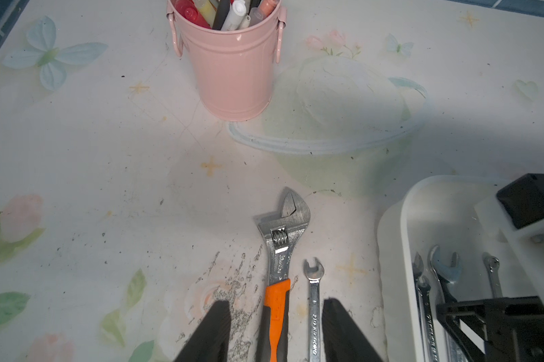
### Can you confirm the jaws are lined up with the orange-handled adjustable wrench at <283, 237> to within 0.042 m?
No

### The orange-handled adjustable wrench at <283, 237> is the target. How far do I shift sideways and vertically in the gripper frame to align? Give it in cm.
Right: 0.8 cm; down: 7.1 cm

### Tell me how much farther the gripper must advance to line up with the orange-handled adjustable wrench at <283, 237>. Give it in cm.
About 11.7 cm

